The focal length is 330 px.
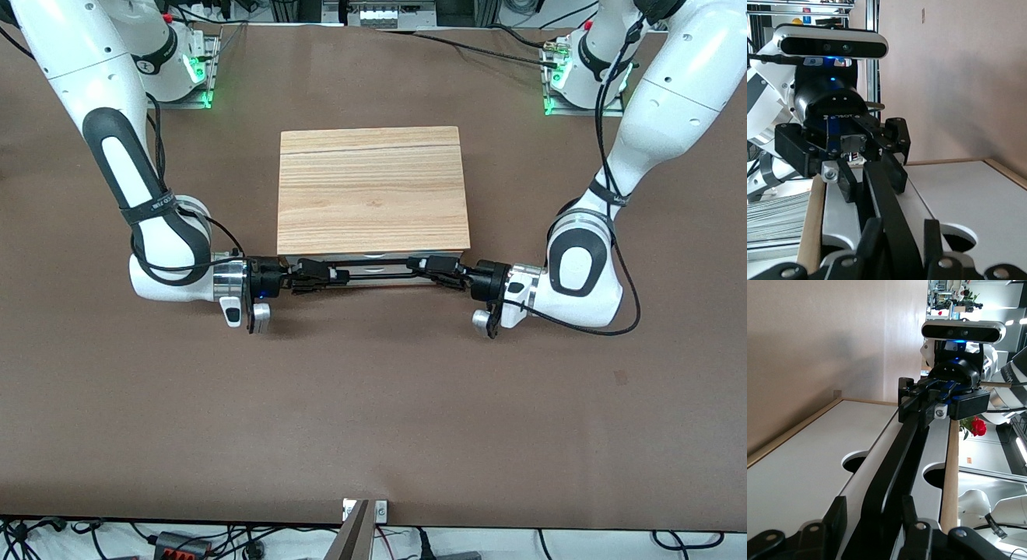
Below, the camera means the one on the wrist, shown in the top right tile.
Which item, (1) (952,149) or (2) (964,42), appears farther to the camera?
(1) (952,149)

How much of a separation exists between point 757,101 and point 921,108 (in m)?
0.36

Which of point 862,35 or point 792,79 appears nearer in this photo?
point 862,35

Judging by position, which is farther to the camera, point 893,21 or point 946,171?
point 893,21

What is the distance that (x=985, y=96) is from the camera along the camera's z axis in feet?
1.21

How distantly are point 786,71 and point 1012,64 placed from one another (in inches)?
9.00

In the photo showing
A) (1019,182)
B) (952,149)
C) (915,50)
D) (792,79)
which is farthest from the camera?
(915,50)

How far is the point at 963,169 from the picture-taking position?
327 millimetres

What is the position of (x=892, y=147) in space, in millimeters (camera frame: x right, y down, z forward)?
(6, 7, 295)

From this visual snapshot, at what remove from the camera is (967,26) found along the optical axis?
417 mm

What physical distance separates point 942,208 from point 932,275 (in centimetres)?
12.9

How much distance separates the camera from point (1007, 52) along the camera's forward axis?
31.4cm

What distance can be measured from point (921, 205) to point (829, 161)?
0.08 metres

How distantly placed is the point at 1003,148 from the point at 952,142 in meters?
0.16

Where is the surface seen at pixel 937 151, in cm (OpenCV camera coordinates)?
(9.0, 2.1, 57.0)

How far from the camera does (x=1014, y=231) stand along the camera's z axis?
0.20 metres

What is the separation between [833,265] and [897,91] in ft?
2.84

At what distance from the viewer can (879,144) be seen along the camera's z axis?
0.957 ft

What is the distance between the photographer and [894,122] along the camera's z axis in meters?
0.34

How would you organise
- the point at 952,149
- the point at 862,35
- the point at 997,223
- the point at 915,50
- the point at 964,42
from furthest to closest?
the point at 915,50 > the point at 952,149 > the point at 964,42 > the point at 862,35 > the point at 997,223

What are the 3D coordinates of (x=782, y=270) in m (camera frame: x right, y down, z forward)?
(-0.035, 0.044, 0.118)

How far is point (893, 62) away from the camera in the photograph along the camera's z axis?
1030mm

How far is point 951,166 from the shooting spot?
1.099 feet
